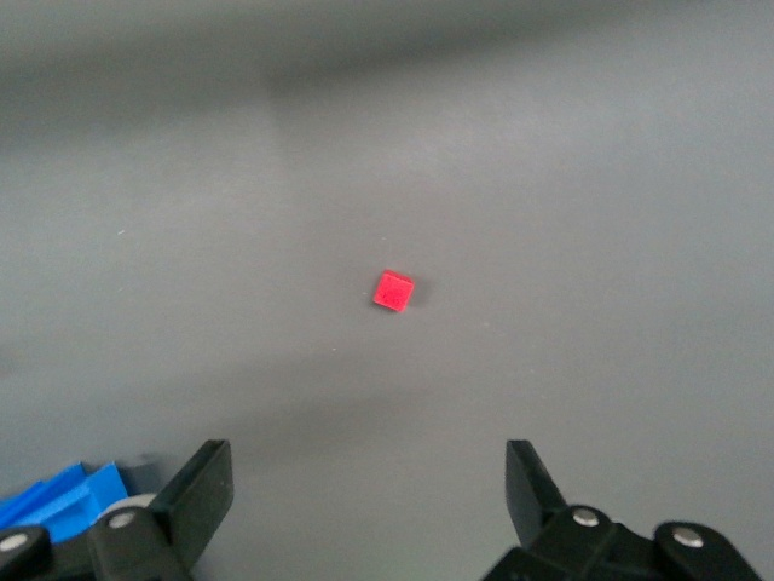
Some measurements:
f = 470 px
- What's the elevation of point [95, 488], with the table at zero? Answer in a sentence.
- Measured up from the table, point [95, 488] is at 7.1 cm.
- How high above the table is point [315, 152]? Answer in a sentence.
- Relative to the table, the height of point [315, 152] is 0.0 cm.
